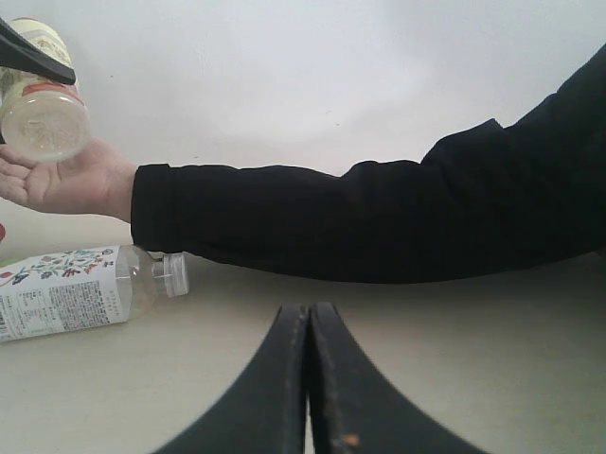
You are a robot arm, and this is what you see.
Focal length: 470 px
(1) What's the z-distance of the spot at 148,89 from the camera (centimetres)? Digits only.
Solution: 63.0
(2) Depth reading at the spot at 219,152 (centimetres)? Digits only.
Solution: 68.0
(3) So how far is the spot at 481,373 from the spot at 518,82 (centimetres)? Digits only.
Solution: 45.7
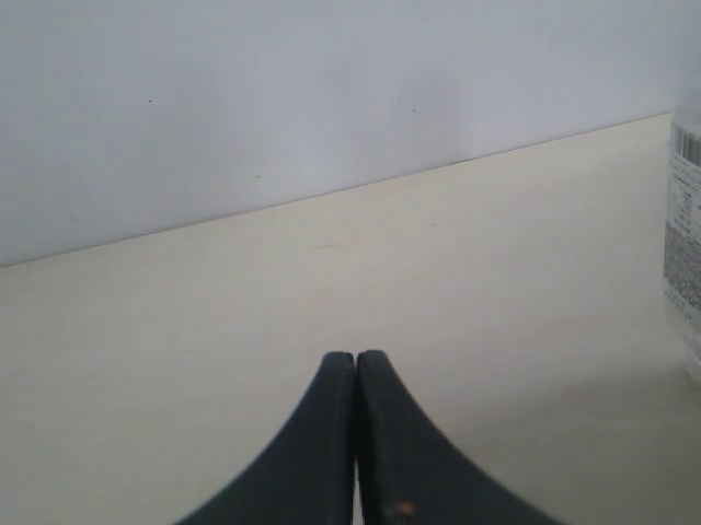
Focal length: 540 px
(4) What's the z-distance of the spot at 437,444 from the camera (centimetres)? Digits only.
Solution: 8.0
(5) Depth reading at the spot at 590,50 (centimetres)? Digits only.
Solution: 63.4
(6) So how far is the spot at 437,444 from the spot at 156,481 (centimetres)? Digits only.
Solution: 33.9
